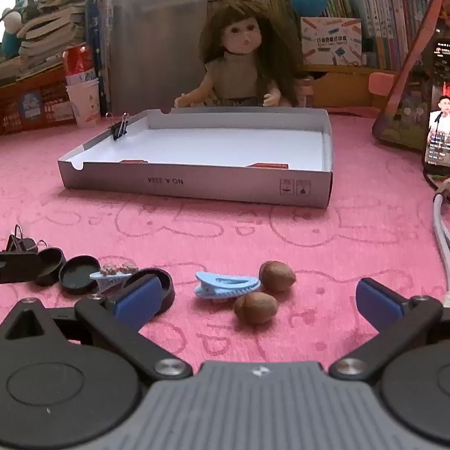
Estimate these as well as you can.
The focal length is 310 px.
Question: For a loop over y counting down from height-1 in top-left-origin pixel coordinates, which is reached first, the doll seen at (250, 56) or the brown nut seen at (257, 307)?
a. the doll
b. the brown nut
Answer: b

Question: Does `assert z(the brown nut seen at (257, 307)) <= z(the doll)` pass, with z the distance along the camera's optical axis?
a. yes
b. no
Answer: a

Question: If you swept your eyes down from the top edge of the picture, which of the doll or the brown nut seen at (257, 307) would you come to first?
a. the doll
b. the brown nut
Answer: a

